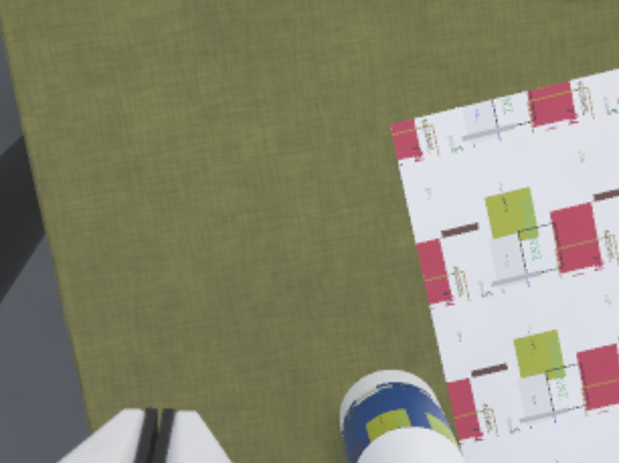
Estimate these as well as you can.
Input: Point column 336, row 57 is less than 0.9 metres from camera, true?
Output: yep
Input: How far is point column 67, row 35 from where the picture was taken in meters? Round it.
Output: 0.47
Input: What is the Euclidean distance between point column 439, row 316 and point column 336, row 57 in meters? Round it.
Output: 0.14
